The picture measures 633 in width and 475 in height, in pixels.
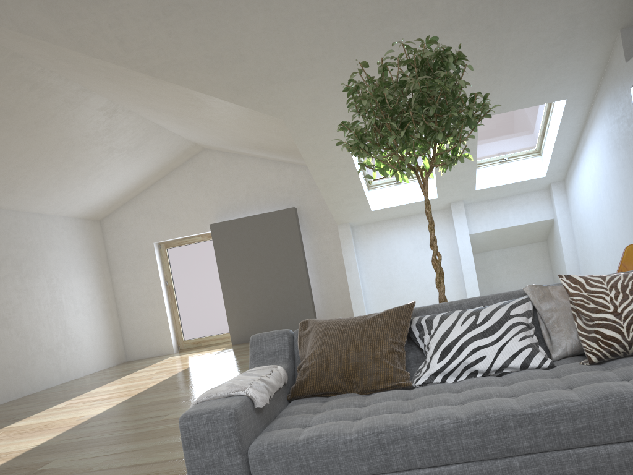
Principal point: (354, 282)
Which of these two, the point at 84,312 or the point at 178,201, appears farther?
the point at 178,201

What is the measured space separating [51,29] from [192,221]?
5.68 meters

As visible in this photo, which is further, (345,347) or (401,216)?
(401,216)

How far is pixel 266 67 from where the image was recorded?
18.1ft

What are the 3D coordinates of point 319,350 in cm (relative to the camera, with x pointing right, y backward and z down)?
(-15, -232, 29)

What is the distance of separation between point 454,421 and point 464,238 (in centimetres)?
729

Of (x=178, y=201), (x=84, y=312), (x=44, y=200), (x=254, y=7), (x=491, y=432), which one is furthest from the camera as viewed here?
(x=178, y=201)

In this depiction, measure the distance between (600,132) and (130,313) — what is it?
340 inches

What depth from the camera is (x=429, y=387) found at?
208 centimetres

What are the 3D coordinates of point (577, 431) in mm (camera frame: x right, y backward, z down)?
(657, -1619, 438)

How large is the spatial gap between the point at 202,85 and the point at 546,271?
21.4 feet

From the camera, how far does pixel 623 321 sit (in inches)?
77.1

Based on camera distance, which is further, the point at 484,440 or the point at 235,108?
the point at 235,108

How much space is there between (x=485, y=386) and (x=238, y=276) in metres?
8.39

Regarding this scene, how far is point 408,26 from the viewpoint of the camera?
17.2 ft

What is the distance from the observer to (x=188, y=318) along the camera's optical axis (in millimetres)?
10659

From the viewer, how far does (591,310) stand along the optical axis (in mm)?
2040

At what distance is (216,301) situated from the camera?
1057 centimetres

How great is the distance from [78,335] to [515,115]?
7.81 m

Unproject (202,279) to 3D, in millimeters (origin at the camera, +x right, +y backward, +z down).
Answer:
(-2935, -10593, -61)

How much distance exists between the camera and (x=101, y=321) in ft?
33.0

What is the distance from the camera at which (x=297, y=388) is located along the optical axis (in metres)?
2.30

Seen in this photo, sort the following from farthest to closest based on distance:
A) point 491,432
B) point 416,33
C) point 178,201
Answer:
point 178,201, point 416,33, point 491,432
